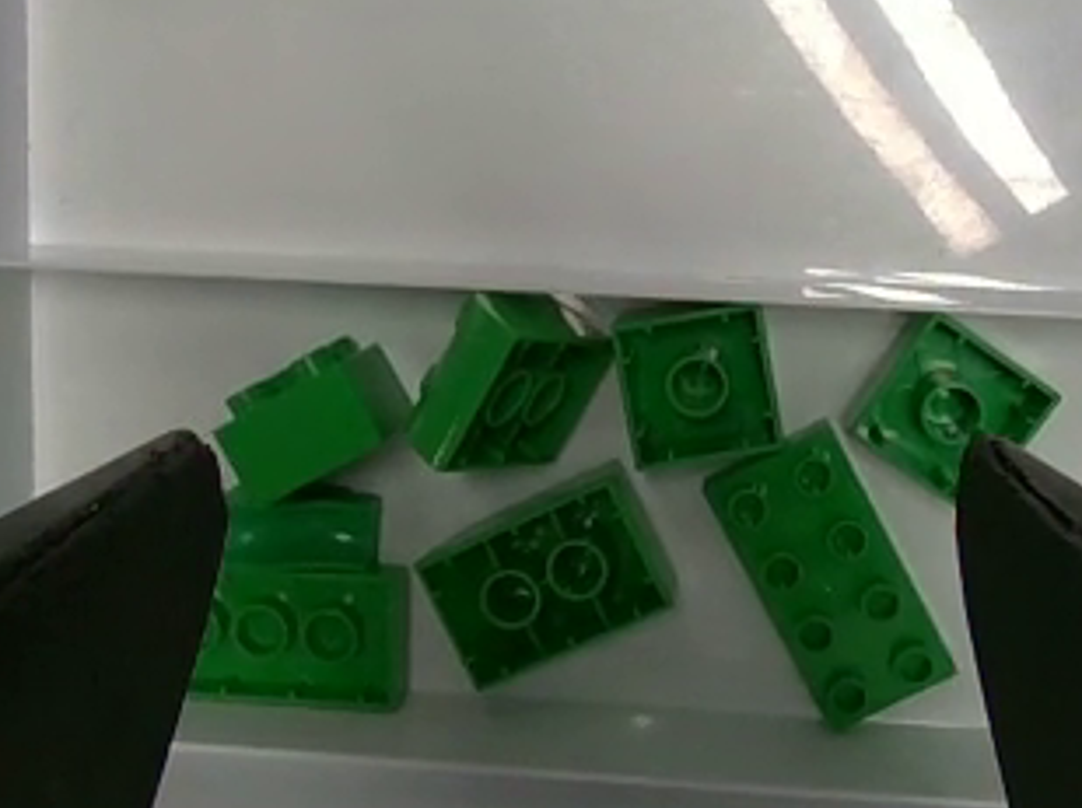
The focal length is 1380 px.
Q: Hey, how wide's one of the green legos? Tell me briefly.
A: Somewhere near 1.4 inches.
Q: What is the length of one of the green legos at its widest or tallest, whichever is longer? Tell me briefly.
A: Looks like 2.0 inches.
